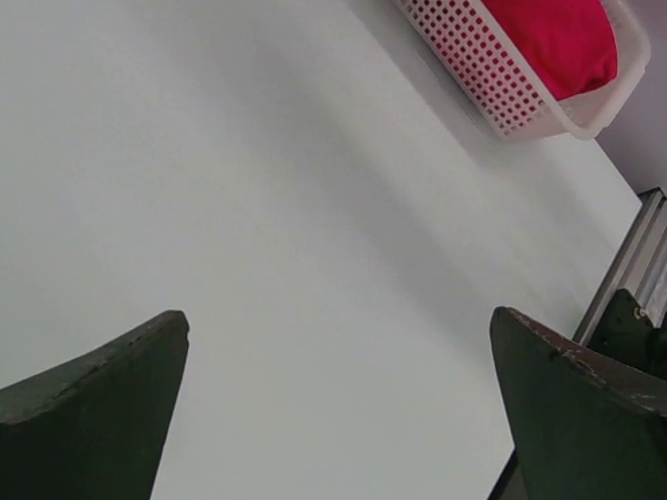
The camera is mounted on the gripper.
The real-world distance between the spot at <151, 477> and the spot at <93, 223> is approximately 30.3 cm.
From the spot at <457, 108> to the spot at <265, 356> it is 37.1 cm.
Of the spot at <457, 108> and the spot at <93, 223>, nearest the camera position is the spot at <93, 223>.
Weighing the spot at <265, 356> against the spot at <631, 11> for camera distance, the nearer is the spot at <265, 356>.
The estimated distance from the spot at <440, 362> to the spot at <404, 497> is 12.5 cm.
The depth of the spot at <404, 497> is 43.7 cm.
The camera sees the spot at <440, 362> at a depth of 49.5 cm.
